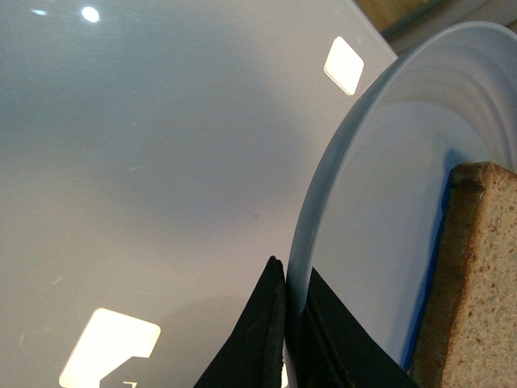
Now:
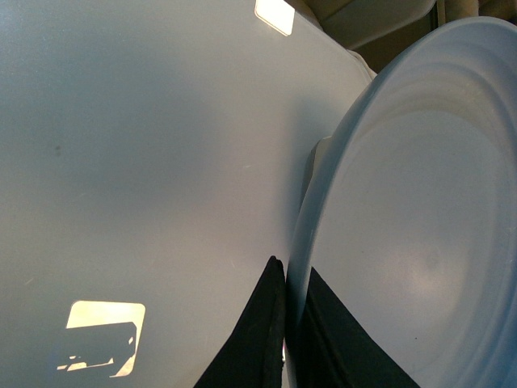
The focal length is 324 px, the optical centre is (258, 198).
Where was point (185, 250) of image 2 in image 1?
hidden
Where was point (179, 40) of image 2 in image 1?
hidden
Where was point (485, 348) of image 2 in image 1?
out of view
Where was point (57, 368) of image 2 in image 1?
out of view
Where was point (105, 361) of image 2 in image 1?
out of view
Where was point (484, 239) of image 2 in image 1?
out of view
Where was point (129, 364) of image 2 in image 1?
out of view
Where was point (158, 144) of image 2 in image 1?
hidden
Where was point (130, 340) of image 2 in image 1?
out of view
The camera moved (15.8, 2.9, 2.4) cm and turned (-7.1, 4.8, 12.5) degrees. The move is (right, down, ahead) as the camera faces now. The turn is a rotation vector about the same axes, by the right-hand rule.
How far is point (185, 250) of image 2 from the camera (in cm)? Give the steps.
Same point in image 1: hidden, so can't triangulate
Estimated depth: about 39.7 cm
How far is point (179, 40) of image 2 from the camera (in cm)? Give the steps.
Same point in image 1: hidden, so can't triangulate
Estimated depth: about 42.6 cm
